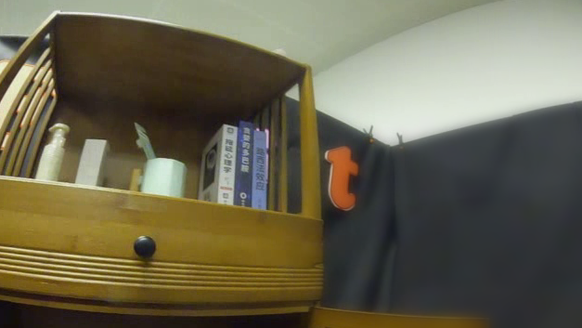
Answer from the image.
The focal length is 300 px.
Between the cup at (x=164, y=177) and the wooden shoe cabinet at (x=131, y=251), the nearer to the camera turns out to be the wooden shoe cabinet.
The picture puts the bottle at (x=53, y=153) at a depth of 47.5 cm.
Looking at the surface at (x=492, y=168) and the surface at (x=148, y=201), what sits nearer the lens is the surface at (x=148, y=201).
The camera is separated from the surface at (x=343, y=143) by 121.2 cm.
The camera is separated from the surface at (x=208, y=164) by 70.8 cm.
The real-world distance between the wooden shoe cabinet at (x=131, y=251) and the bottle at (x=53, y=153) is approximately 39.1 cm.
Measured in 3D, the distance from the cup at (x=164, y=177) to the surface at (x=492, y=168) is 126.0 cm.
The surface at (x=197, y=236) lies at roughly 34.1 cm from the camera.
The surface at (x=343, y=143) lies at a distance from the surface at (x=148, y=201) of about 98.0 cm.
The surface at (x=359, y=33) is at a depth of 194.7 cm.
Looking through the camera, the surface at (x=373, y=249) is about 106.5 cm away.
